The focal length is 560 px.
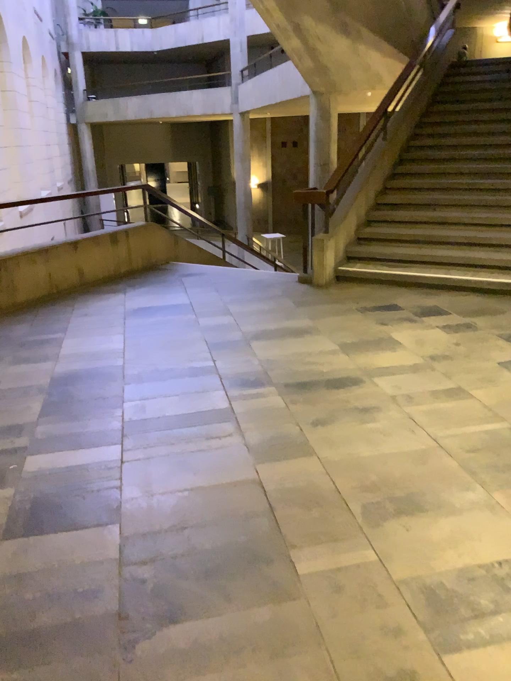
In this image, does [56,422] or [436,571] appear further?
[56,422]

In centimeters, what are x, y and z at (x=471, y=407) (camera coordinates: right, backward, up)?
(118, -308, -40)

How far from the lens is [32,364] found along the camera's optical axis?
3857mm

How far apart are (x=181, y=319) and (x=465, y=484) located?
9.42ft

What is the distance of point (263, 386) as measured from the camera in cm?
343

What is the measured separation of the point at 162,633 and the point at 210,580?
252 mm

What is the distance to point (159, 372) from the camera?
3.67 m

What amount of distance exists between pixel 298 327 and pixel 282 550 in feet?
8.27

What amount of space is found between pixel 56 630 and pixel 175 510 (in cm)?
66

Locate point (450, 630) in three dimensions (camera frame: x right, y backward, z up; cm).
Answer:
(59, -170, -90)

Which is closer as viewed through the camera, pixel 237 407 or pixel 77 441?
pixel 77 441

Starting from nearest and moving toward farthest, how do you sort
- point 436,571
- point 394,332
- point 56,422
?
1. point 436,571
2. point 56,422
3. point 394,332

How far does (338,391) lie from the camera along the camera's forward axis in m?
3.33

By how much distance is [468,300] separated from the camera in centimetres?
496

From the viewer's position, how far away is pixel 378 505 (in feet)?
7.55

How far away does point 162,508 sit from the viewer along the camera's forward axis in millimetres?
2326

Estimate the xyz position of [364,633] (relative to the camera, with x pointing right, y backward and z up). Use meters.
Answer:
(0.33, -1.71, -0.91)

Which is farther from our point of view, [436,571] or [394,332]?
[394,332]

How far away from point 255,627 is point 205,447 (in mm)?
1129

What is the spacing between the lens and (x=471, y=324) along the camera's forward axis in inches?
171

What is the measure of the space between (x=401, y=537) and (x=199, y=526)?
0.77 metres

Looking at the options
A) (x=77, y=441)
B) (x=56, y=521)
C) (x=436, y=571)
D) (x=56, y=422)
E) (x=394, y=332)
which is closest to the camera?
(x=436, y=571)

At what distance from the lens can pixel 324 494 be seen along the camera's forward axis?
7.81 ft
